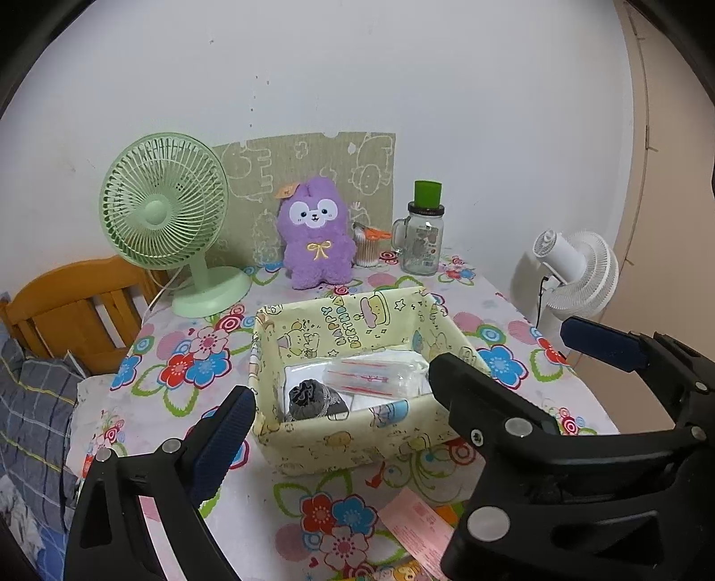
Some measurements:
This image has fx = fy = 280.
[request] What depth does the camera see point <413, 475> at (mm)? Return JSON.
[reply] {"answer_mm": 230}
[request] Point <289, 188> or point <277, 238>, farther from camera? Return JSON.
[reply] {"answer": "point <277, 238>"}
[request] Looking at this photo, is point <529, 203> or point <576, 332> farther from where the picture was taken? Return JSON.
[reply] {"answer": "point <529, 203>"}
[request] I'd like the distance from the camera to point <376, 126>. Answer in mm. Return JSON.
[reply] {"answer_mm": 490}
[request] Camera-to-point <516, 253> range (mm)? Return JSON.
[reply] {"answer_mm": 761}
[request] Estimate the true distance between point <289, 188> and point <529, 203>. Answer in mm. Return JSON.
[reply] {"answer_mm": 677}
